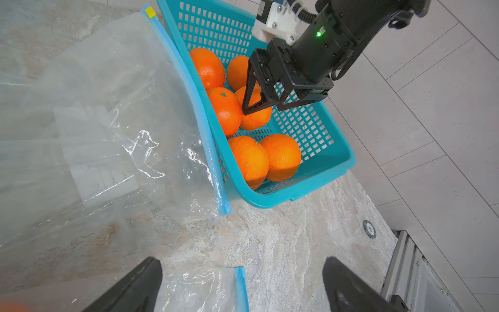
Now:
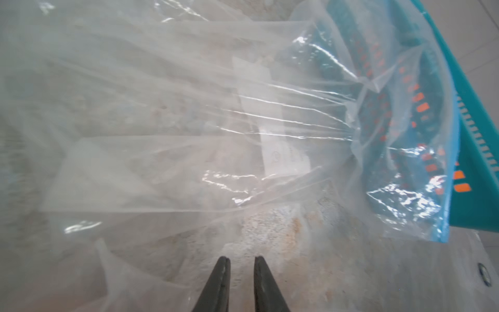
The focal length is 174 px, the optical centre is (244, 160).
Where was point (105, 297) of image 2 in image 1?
out of view
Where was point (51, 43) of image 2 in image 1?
out of view
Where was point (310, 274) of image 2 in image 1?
[123, 266]
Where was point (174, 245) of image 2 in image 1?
out of view
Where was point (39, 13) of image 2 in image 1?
out of view
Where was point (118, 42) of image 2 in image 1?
out of view
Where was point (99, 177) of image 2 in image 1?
out of view
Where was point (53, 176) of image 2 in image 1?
out of view
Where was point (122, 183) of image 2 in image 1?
out of view
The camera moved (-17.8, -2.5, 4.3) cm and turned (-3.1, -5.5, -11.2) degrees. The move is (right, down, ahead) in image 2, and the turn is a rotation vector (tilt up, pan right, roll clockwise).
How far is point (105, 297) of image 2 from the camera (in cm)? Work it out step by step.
Same point in image 1: out of view, so can't triangulate
Estimated depth ≈ 8.8 cm
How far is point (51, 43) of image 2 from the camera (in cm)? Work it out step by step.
Same point in image 1: out of view, so can't triangulate
Estimated depth ≈ 11.0 cm
